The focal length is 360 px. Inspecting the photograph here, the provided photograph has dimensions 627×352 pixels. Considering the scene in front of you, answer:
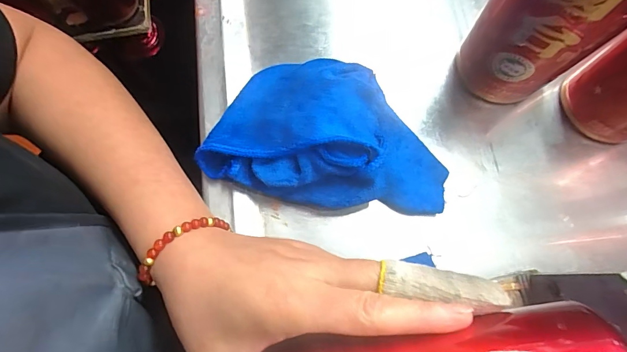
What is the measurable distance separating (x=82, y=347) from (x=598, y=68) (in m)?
0.376

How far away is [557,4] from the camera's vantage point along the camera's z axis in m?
0.198

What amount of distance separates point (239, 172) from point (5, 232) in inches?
5.36

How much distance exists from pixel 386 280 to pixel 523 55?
18.0cm

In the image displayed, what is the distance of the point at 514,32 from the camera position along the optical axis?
22.9cm

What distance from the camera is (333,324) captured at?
0.166 m

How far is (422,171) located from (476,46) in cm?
10.4

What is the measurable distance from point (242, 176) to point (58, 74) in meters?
0.145

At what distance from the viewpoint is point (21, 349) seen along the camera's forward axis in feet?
0.483

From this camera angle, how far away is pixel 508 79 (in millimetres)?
266

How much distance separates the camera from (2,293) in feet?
0.492

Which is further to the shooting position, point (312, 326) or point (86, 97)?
point (86, 97)

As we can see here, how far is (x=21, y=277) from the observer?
15.9 cm

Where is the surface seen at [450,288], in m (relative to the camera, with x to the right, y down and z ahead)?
(0.066, 0.054, 0.172)

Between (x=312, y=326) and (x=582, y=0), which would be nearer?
(x=312, y=326)

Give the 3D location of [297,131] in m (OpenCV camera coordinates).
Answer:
(-0.011, -0.030, 0.243)

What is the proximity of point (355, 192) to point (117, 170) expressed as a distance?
160 millimetres

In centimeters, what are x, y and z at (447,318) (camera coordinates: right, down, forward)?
(6.1, 6.5, 16.2)

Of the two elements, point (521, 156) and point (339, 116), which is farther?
point (521, 156)

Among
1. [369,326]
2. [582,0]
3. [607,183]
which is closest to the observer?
[369,326]

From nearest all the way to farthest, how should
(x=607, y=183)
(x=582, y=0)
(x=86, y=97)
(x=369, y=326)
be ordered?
(x=369, y=326)
(x=582, y=0)
(x=86, y=97)
(x=607, y=183)

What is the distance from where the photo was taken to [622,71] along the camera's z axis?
0.807 feet

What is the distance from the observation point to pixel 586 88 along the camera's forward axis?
0.279 meters
